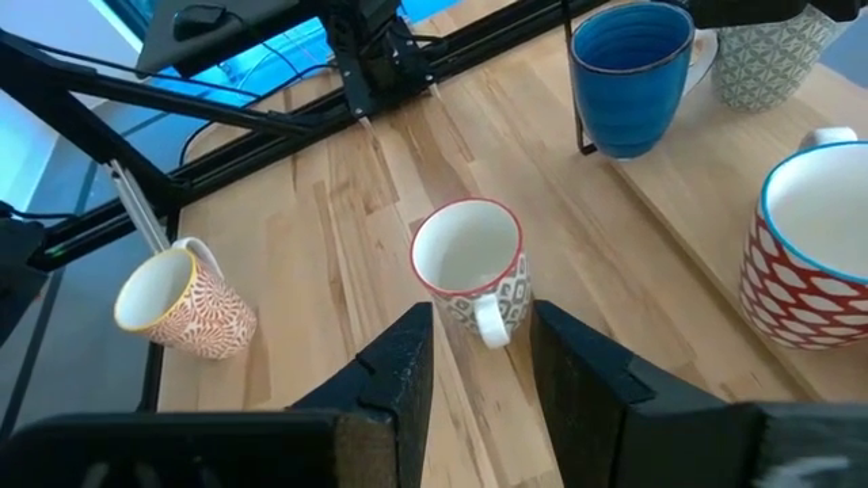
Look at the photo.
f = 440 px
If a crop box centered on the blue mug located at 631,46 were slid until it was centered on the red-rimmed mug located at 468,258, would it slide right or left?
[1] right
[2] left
2
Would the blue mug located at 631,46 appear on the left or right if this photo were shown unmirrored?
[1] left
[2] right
2
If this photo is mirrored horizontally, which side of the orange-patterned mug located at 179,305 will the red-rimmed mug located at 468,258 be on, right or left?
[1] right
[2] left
2
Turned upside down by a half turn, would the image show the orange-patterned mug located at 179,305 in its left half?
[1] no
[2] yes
1
